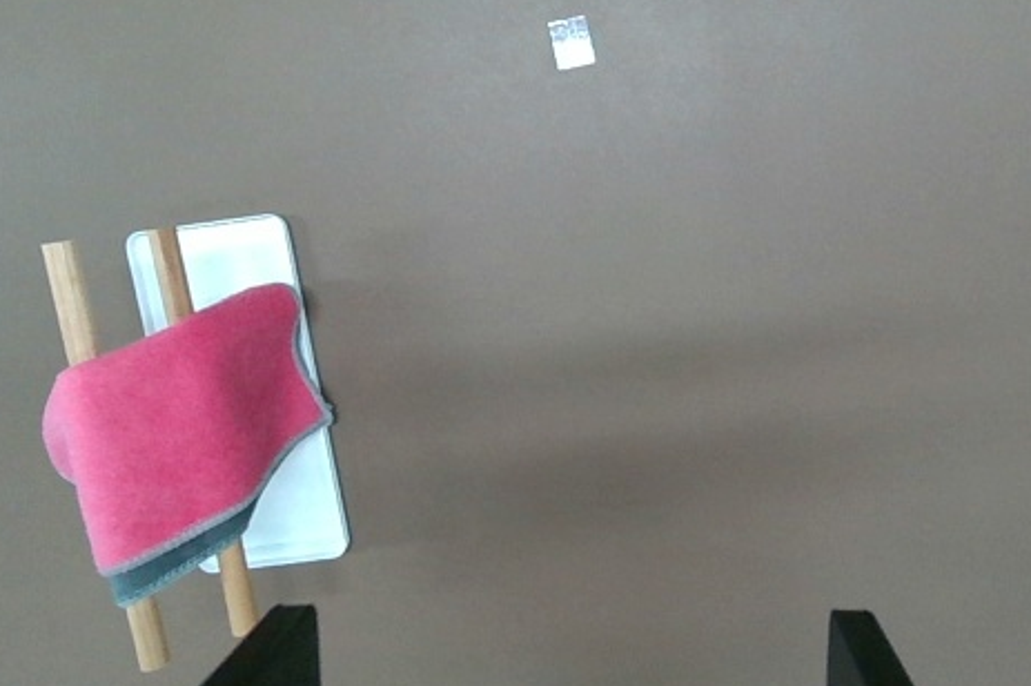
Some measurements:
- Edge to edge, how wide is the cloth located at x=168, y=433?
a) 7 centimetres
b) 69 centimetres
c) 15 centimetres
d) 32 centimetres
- c) 15 centimetres
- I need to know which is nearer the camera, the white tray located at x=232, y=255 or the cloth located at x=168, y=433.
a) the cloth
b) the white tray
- a) the cloth
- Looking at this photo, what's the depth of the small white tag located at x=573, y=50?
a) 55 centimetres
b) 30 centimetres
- a) 55 centimetres
